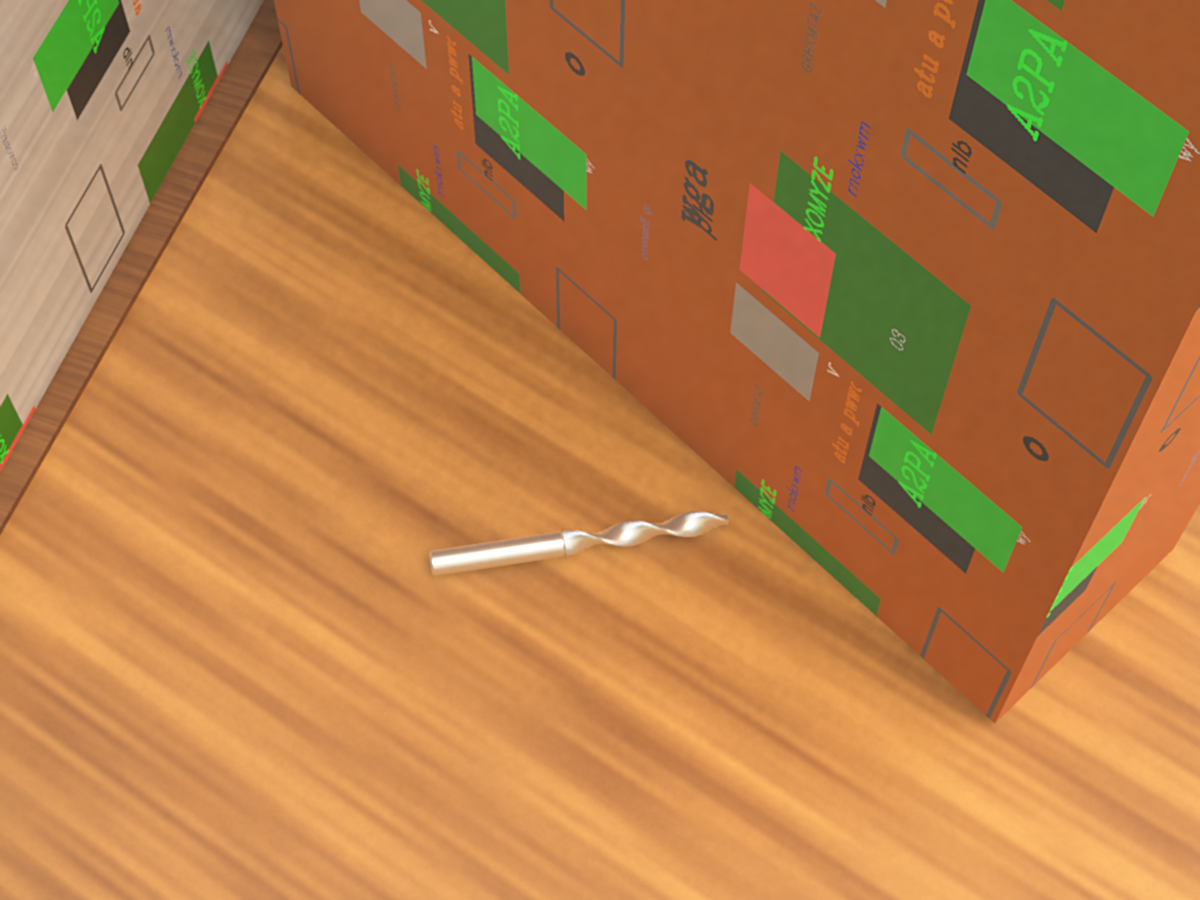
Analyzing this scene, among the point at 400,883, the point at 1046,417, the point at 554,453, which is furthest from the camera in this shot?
the point at 554,453

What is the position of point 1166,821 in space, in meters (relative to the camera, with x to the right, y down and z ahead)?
(0.103, 0.068, 0.367)

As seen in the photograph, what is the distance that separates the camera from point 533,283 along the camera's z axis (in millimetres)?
411

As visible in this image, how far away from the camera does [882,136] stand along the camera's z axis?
0.280 m

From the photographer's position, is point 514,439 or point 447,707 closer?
point 447,707

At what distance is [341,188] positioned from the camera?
1.426 feet

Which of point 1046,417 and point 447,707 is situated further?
point 447,707

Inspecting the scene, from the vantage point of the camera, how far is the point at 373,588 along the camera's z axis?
38.9 centimetres

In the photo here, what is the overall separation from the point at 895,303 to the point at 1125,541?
0.067m

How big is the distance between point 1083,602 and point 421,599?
124 mm

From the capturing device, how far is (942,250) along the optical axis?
28.7 cm

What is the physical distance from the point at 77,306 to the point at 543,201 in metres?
0.101

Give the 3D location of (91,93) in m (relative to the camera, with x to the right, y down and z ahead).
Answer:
(-0.098, -0.069, 0.387)

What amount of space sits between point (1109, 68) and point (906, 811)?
0.173 metres

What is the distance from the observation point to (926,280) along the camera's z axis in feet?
0.969

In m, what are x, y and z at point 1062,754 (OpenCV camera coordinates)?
(0.086, 0.056, 0.373)

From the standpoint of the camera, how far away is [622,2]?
12.28 inches

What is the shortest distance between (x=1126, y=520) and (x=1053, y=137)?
9.4 centimetres

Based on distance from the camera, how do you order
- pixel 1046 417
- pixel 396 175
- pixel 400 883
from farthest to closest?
pixel 396 175 → pixel 400 883 → pixel 1046 417

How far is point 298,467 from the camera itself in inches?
15.80

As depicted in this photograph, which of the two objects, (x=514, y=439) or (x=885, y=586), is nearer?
(x=885, y=586)

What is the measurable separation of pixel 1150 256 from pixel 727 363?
0.123 meters

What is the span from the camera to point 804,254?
0.318m
